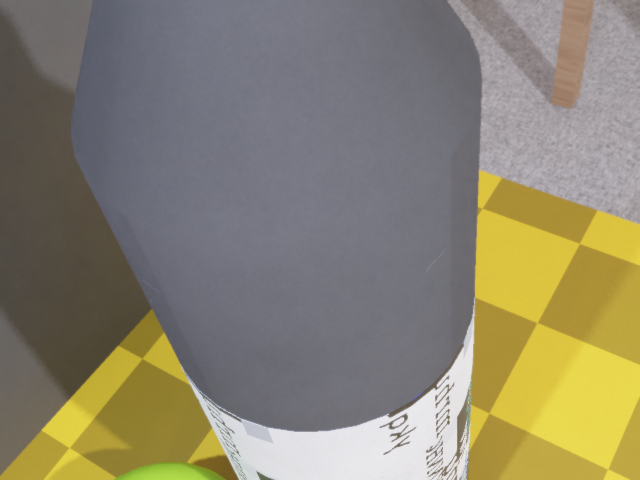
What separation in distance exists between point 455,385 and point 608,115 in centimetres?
153.2

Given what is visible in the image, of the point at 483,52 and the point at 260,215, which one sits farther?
the point at 483,52

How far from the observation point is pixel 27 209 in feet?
1.092

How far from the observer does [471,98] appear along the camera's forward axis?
161 millimetres

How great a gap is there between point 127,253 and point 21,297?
194mm

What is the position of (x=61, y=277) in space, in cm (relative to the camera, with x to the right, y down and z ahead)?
(-11.5, 1.7, 36.5)

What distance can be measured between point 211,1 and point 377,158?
39mm

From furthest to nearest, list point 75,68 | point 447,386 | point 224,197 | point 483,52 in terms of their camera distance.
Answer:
point 483,52 → point 75,68 → point 447,386 → point 224,197

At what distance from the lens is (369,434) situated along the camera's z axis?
213mm

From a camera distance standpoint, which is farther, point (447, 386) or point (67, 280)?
point (67, 280)

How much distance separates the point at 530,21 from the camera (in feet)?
6.053

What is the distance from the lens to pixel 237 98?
0.450 ft

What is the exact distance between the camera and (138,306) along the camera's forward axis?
42.1 cm

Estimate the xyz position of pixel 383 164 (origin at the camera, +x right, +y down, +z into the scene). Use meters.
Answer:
(0.011, -0.014, 0.147)

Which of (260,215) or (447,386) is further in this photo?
(447,386)

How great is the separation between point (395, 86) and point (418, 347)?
2.83 inches

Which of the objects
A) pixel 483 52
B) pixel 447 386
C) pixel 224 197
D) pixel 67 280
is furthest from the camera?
pixel 483 52

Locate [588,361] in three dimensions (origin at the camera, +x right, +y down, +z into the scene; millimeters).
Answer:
(125, 57, 381)

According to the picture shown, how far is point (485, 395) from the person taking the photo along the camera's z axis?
377mm

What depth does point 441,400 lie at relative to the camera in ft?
0.734

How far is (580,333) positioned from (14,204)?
261 millimetres

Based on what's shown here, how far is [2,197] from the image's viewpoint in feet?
1.049

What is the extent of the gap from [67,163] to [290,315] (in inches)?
8.16
